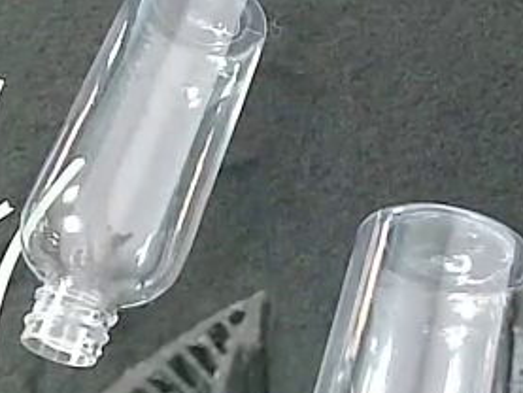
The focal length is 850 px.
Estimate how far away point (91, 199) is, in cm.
20.2
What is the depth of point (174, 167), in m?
0.21
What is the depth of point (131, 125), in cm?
21.2
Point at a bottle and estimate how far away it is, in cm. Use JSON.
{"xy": [155, 112], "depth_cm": 21.5}
